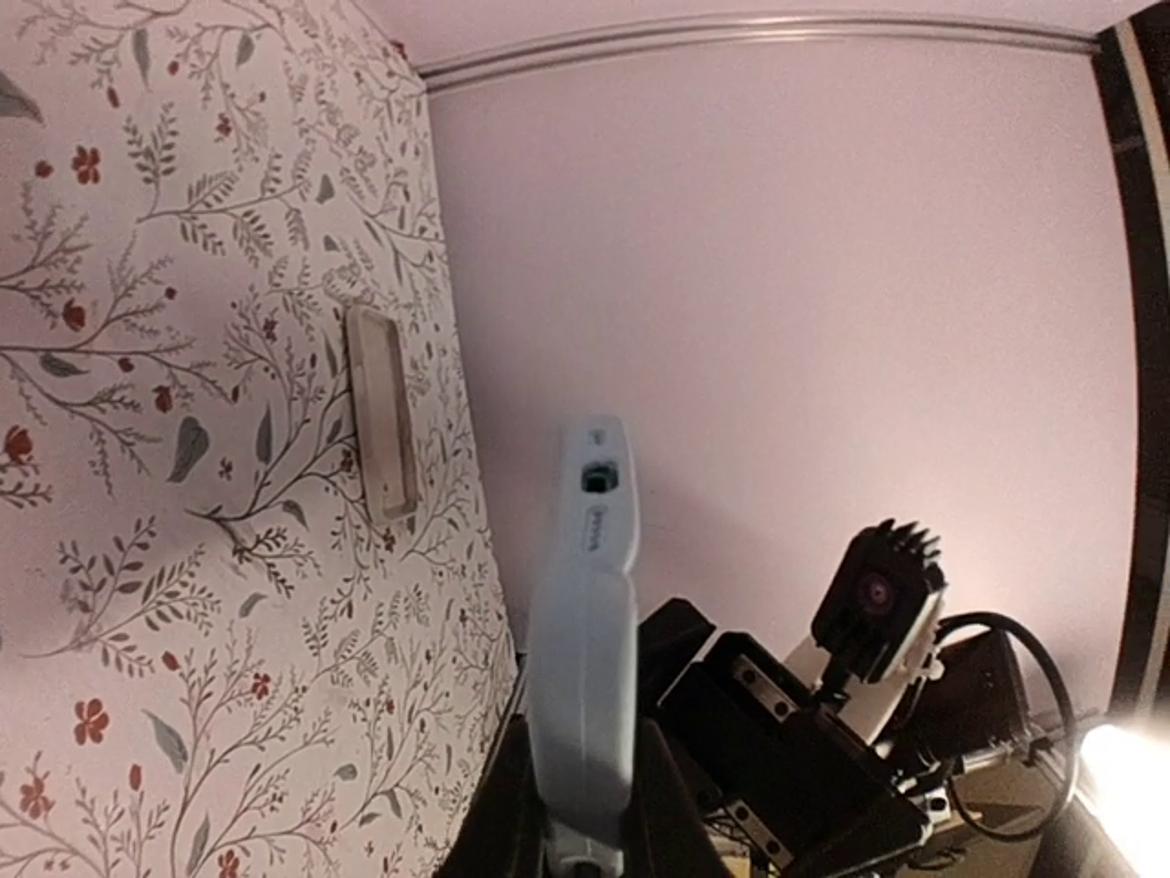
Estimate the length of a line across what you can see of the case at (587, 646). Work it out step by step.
Actual size ≈ 1.3 cm
Edge pixels: (527, 645), (636, 648)
Size in the image = √((636 - 527)² + (648 - 645)²) = 109 px
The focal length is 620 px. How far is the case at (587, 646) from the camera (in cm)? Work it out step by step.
Depth = focal length × actual size / size in the image = 620 × 1.3 / 109 = 7.4 cm
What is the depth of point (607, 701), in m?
0.07
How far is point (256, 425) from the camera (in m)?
0.28
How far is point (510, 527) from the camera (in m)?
0.74
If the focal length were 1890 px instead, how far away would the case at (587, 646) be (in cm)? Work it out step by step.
Depth = focal length × actual size / size in the image = 1890 × 1.3 / 109 = 22.5 cm
